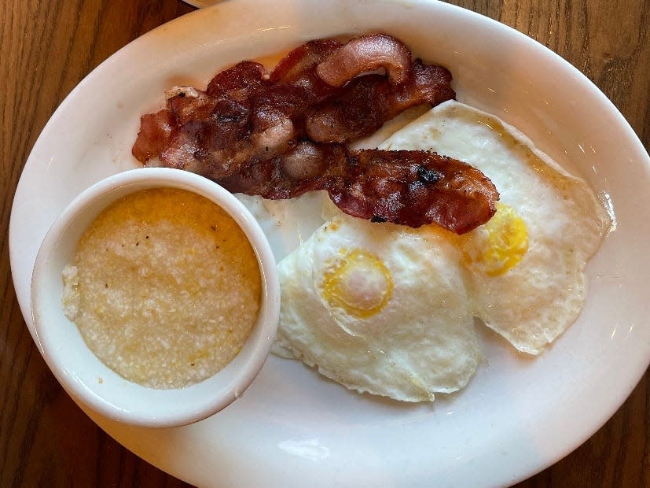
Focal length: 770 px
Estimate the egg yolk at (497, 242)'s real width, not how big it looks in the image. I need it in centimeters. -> about 3.1 cm
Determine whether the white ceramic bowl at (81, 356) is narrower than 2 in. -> no
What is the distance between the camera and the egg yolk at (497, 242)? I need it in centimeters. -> about 34.3 cm
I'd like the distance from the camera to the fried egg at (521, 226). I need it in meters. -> about 0.345 m
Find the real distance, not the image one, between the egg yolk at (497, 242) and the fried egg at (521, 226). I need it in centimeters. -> about 1.3 cm
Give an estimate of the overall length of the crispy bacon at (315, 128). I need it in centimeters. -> about 16.1 cm
